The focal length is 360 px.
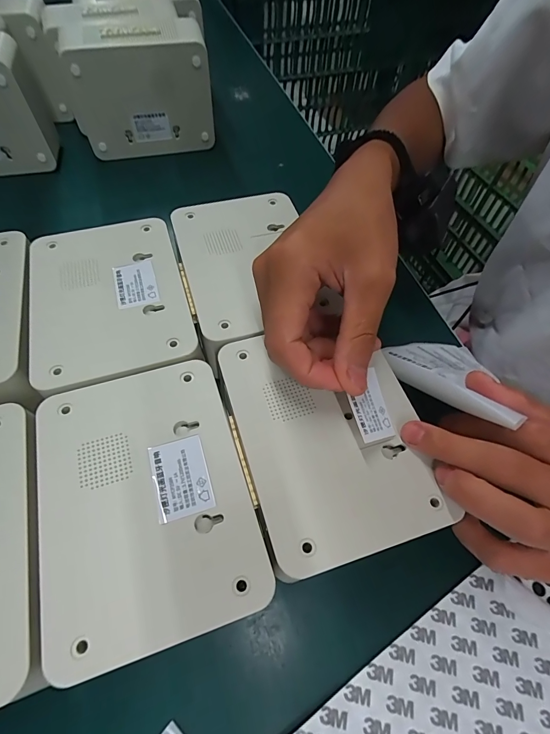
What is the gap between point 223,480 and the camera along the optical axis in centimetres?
19.2

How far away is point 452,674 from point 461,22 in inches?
42.93

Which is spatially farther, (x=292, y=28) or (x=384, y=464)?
(x=292, y=28)

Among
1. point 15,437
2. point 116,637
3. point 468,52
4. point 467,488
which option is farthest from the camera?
point 468,52

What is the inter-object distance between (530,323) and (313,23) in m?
0.691

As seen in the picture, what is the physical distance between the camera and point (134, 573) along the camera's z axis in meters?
0.165

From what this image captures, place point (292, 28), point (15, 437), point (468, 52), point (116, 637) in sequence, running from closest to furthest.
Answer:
point (116, 637), point (15, 437), point (468, 52), point (292, 28)

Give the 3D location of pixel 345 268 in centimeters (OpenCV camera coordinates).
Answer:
(3.6, -5.1, 18.8)

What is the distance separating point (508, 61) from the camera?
26.0cm

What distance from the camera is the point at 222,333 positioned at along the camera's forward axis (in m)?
0.238

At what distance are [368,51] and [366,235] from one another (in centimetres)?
78.9

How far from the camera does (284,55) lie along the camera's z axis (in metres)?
0.679

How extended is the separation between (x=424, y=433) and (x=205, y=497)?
122mm

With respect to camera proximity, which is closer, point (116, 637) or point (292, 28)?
point (116, 637)

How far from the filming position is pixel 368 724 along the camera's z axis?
0.584ft

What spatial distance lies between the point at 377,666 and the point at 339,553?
0.077 metres

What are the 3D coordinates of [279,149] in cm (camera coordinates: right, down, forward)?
(0.7, -35.7, 60.1)

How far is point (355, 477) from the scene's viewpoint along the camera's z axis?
19.4 cm

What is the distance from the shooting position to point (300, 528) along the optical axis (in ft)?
0.588

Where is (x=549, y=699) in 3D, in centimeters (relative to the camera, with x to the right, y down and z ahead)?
(14.4, 17.4, 18.8)

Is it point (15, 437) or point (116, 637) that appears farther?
point (15, 437)

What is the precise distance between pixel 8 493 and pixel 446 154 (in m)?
0.414

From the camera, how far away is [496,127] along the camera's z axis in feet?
0.984
